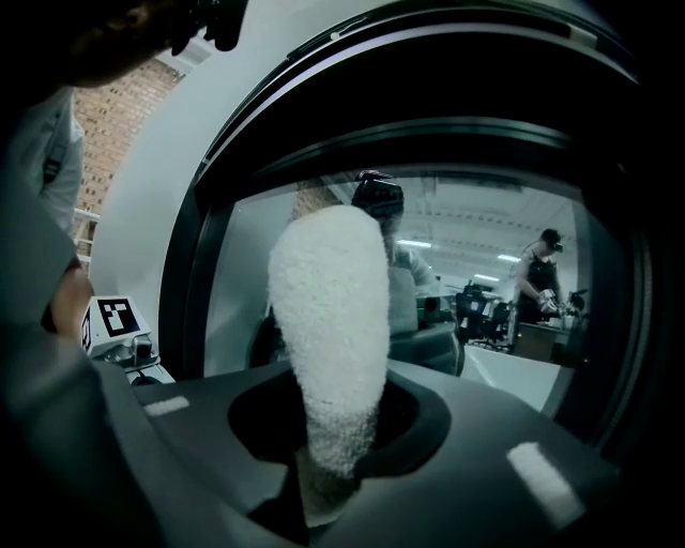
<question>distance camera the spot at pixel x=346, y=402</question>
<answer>about 6.2 centimeters</answer>
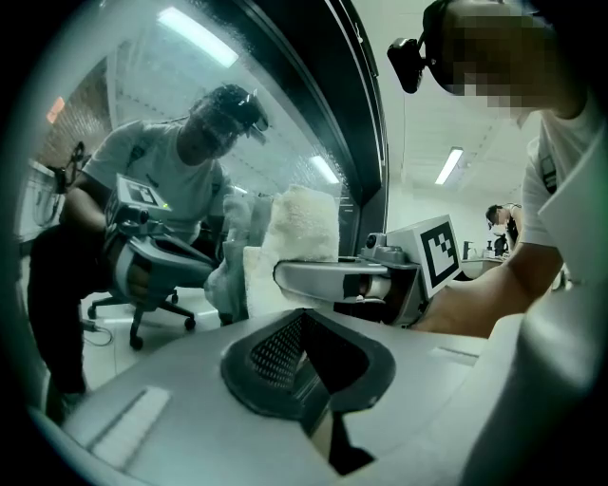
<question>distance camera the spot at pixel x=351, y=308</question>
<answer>about 14.6 centimeters</answer>
